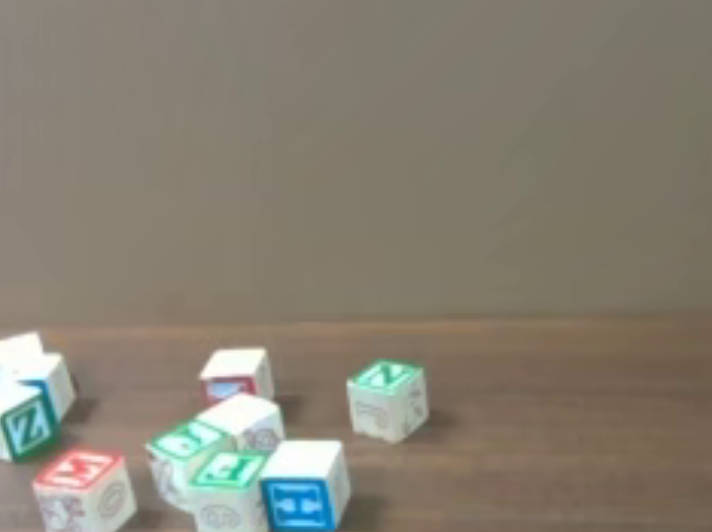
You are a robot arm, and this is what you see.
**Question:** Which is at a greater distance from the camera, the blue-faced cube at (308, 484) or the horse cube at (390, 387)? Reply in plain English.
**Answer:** Of the blue-faced cube at (308, 484) and the horse cube at (390, 387), the more remote from the camera is the horse cube.

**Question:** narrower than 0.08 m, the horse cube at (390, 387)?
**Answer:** Yes

